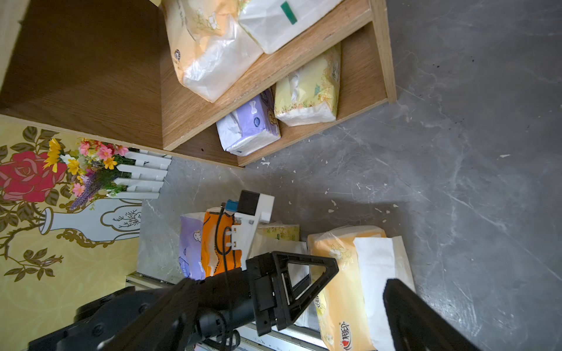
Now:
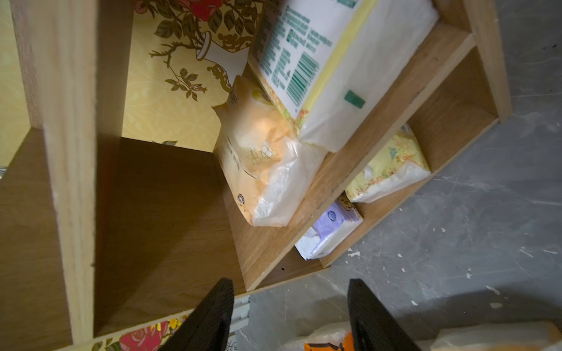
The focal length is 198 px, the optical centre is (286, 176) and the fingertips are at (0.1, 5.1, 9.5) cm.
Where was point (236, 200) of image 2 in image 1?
[172, 55]
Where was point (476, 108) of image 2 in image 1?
[381, 85]
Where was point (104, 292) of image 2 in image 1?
[8, 79]
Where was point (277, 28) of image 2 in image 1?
out of view
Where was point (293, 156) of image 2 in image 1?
[232, 37]
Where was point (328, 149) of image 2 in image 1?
[262, 47]
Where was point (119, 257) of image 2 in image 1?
[27, 56]
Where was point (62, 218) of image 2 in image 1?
out of view
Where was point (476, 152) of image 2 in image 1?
[368, 118]
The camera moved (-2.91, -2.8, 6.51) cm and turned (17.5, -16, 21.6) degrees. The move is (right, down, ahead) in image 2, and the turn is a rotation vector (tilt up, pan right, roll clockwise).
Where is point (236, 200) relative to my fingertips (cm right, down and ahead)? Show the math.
Match in image 1: (172, 55)
Lens distortion: small, but non-square pixels can throw off triangulation
Depth by eye ≈ 18.3 cm
Right of the camera = (x − centre x) × depth / focal length = (236 − 286) × 18.3 / 198 = -4.6 cm
Down from the camera = (y − centre y) × depth / focal length = (200 − 176) × 18.3 / 198 = 2.2 cm
Offset = (right, down, depth) − fingertips = (-4.6, 2.2, 18.3) − (0.1, 5.1, 9.5) = (-4.7, -2.9, 8.8) cm
Between the fingers? no
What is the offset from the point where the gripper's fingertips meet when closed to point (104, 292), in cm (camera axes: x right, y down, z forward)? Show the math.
Match in image 1: (8, 79)
Lens distortion: small, but non-square pixels can throw off triangulation
Depth by eye ≈ 18.1 cm
Right of the camera ≈ -16.8 cm
Down from the camera ≈ 9.9 cm
Offset = (right, down, depth) − fingertips = (-16.8, 9.9, 18.1) − (0.1, 5.1, 9.5) = (-16.9, 4.8, 8.6) cm
Between the fingers? no
